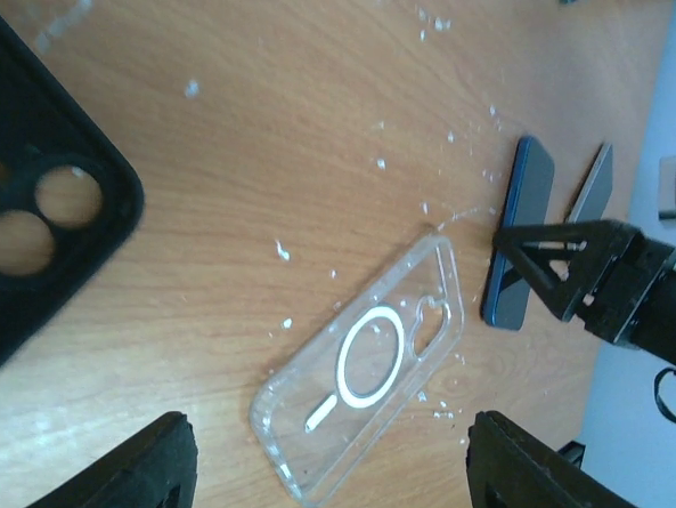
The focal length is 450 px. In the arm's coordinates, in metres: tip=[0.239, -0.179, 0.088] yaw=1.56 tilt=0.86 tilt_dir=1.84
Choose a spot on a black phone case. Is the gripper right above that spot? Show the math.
Black phone case: at (24, 122)
Where the gripper would land: (153, 346)
Error right in the image ≈ -0.030 m
Error up in the image ≈ 0.069 m
Image right, in the arm's axes = (cos(yaw), sin(yaw)) = (cos(1.56), sin(1.56)) = (0.011, 1.000)
Image up, in the arm's axes = (-sin(yaw), cos(yaw)) = (-1.000, 0.011)
Move = error right × image right + error up × image up = -0.030 × (0.011, 1.000) + 0.069 × (-1.000, 0.011) = (-0.069, -0.029) m
Goal = tip + move = (0.239, -0.179) + (-0.069, -0.029) = (0.170, -0.208) m
Length of the move = √((-0.069)² + (-0.029)²) = 0.075 m
Lined up (within 0.02 m)? 0.075 ≥ 0.02, so no
